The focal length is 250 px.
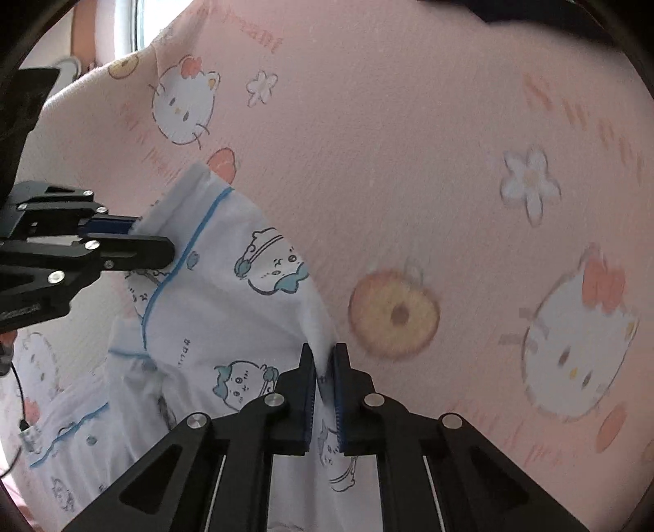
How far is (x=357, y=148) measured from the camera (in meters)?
0.20

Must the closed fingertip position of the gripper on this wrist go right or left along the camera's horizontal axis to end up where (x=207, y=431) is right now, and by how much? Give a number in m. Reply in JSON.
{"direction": "left", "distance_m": 0.037}

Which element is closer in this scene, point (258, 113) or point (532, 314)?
point (532, 314)

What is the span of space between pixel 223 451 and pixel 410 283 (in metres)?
0.16

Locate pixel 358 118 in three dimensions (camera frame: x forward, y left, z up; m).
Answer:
(0.198, -0.029, 0.148)

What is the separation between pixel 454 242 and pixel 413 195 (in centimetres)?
4.8

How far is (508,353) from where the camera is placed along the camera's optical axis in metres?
0.15

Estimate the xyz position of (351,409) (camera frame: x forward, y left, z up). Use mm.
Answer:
(76, -8, -43)

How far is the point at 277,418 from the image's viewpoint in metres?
0.07

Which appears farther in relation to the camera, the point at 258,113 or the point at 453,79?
the point at 258,113

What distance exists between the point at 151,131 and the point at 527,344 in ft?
1.69

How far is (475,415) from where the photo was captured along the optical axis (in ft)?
0.44

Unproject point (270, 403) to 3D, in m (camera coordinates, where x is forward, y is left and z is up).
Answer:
(0.075, 0.019, -0.041)

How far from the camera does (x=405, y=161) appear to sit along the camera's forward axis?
0.18 meters

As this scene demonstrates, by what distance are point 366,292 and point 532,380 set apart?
0.16m

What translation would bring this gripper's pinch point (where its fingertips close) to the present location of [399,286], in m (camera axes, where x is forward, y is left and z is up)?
(0.047, -0.051, 0.031)

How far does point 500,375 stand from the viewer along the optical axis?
14.6cm

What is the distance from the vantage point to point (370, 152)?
19.2cm

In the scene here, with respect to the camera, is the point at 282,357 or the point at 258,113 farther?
the point at 258,113

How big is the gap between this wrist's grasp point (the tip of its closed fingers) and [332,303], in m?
0.06

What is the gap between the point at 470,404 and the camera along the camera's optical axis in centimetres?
13.8

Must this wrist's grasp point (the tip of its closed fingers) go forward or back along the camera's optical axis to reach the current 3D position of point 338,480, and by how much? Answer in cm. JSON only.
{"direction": "back", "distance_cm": 3.1}

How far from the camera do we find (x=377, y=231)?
18.6 centimetres

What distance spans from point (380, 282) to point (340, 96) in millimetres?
189

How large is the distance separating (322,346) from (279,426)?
0.05m
